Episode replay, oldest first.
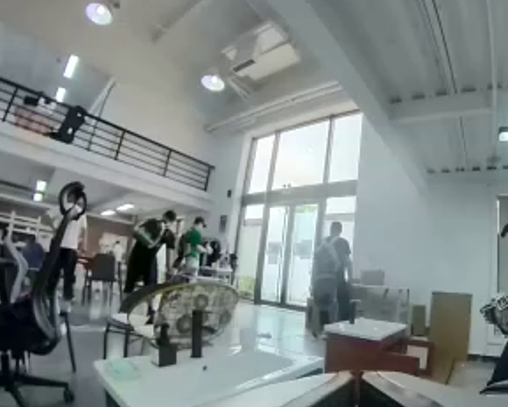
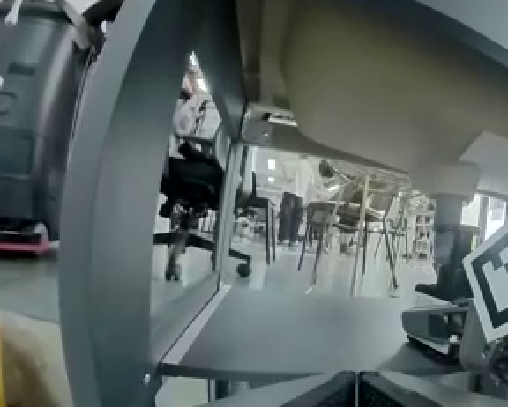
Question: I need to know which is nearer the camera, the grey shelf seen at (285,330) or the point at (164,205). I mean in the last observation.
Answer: the grey shelf seen at (285,330)

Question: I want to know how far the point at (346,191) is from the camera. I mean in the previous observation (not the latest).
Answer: approximately 16.4 ft

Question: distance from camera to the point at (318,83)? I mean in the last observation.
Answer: approximately 0.8 ft

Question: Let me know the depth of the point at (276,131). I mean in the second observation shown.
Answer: approximately 1.6 ft

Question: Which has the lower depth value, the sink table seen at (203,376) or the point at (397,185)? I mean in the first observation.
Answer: the sink table seen at (203,376)

